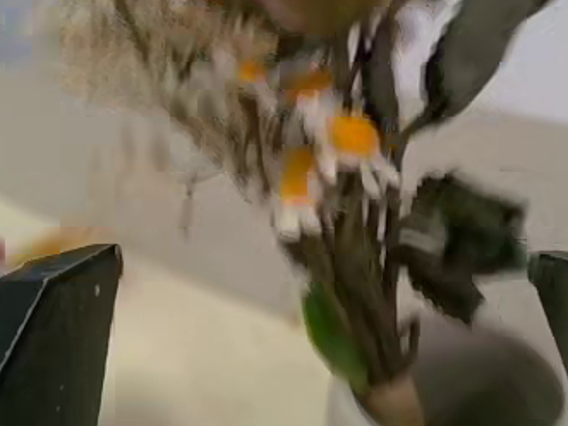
From the surface at (165, 419) to the surface at (246, 100) it is 26 cm.
From the surface at (544, 296) to the surface at (69, 308) it is 7 cm.
From the surface at (162, 69) to the surface at (364, 169) it is 4 cm.
